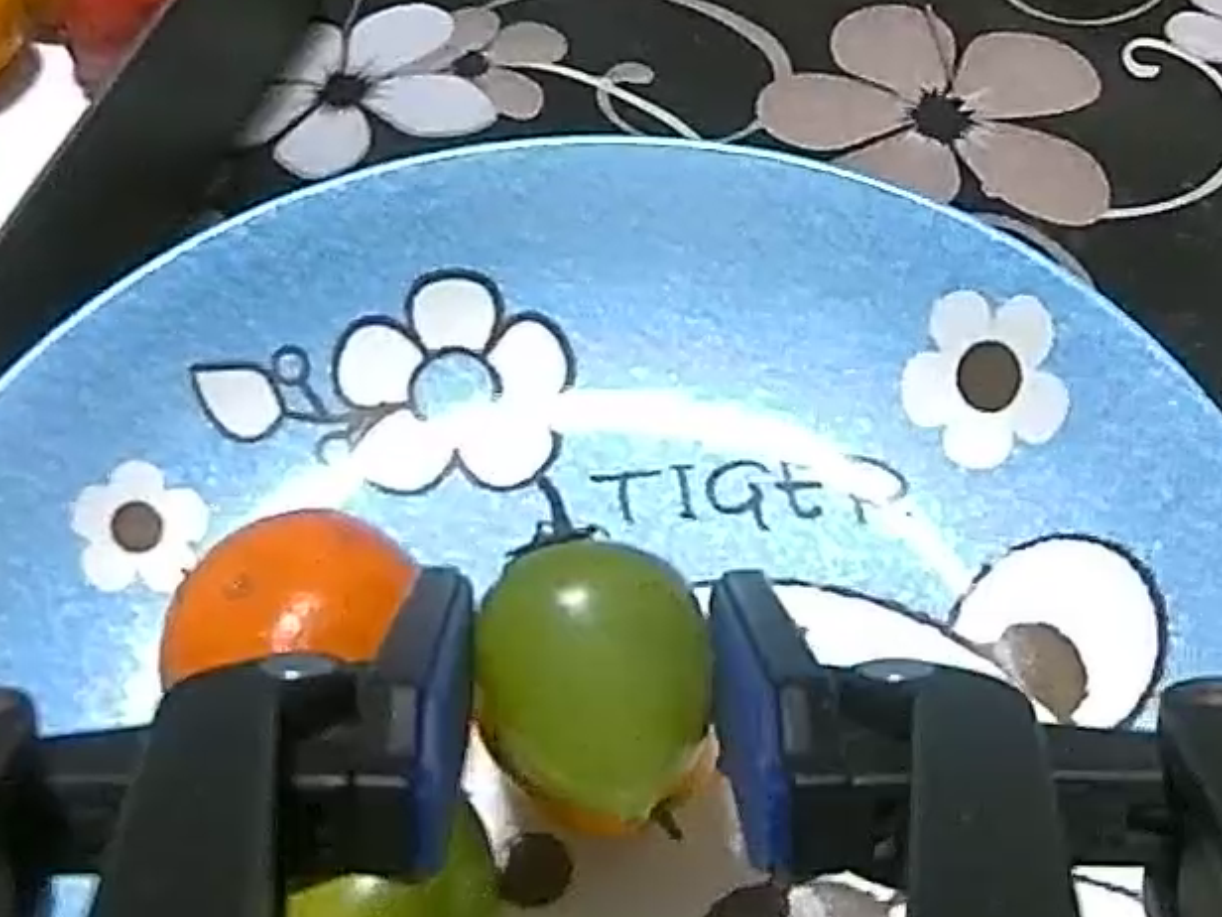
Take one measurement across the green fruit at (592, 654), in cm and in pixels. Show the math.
Real size ≈ 2.7 cm
Edge pixels: (592, 540), (592, 816)
Apparent size = 816 − 540 = 276 px
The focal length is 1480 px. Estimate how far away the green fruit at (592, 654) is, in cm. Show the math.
Distance from the camera = focal length × real size ÷ apparent size = 1480 × 2.7 ÷ 276 = 14.5 cm
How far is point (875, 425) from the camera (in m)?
0.23
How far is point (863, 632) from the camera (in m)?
0.21
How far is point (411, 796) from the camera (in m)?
0.09
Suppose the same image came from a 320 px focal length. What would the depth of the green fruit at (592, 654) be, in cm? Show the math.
Distance from the camera = focal length × real size ÷ apparent size = 320 × 2.7 ÷ 276 = 3.1 cm
